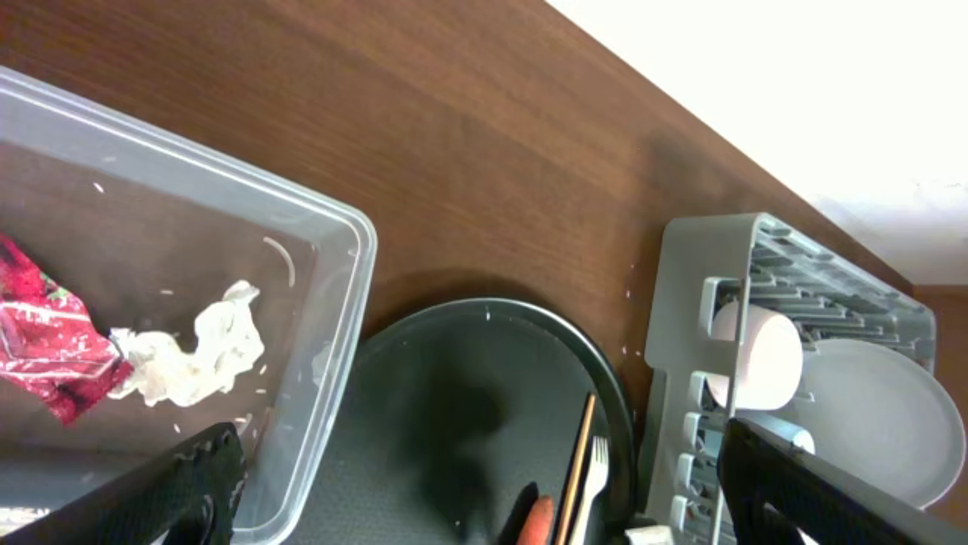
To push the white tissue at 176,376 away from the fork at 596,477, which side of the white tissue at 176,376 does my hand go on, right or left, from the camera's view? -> Right.
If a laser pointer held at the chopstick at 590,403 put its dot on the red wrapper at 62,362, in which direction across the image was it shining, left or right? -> Left.
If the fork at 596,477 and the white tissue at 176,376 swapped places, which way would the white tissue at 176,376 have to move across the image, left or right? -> Right.
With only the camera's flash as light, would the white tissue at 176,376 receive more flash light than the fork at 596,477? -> Yes.
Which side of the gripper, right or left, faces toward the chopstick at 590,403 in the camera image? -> Right.
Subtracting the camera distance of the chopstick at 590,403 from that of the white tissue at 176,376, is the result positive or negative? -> Negative.
